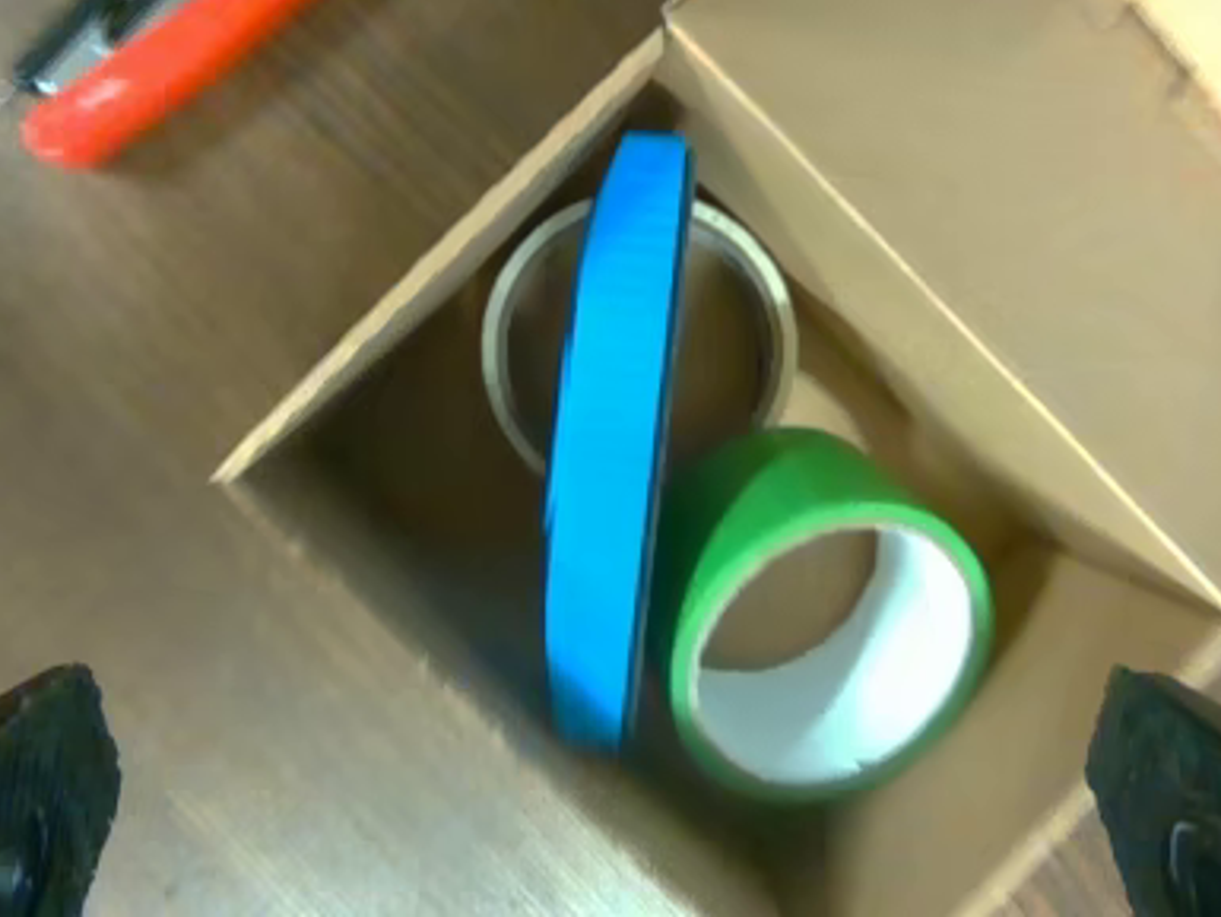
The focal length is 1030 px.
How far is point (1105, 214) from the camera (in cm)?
25.6
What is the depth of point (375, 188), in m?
0.310
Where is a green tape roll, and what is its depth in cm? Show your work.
Pixel: (800, 728)
Opposite edges: (822, 433), (822, 798)
Apparent size = 798 - 433 = 365 px
Actual size ~ 9.9 cm
Distance = focal length * actual size / apparent size = 1030 * 9.9 / 365 = 27.9 cm
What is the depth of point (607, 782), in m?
0.248
